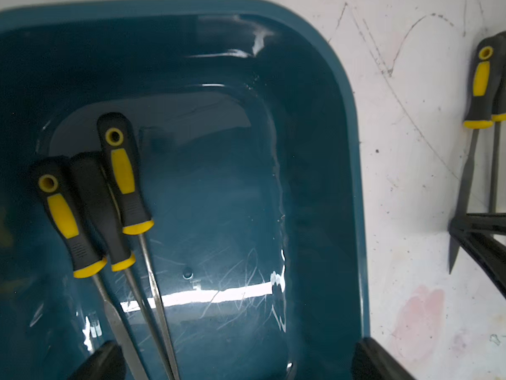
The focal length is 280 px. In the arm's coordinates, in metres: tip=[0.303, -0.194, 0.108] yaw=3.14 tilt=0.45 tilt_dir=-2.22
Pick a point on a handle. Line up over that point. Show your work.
Handle: at (47, 172)
Where the gripper would land: (200, 263)
Gap right in the picture ~ -0.076 m
Gap up in the picture ~ 0.057 m
Picture right, in the arm's axes = (cos(yaw), sin(yaw)) = (cos(3.14), sin(3.14)) = (-1.000, 0.002)
Picture up, in the arm's axes = (-sin(yaw), cos(yaw)) = (-0.002, -1.000)
Move = gap right * picture right + gap up * picture up = -0.076 * (-1.000, 0.002) + 0.057 * (-0.002, -1.000) = (0.076, -0.057) m
New position = tip + move = (0.303, -0.194) + (0.076, -0.057) = (0.379, -0.251) m
Length of the move = sqrt(0.076**2 + (-0.057)**2) = 0.095 m
Lined up already (within 0.02 m)? 0.095 >= 0.02, so no
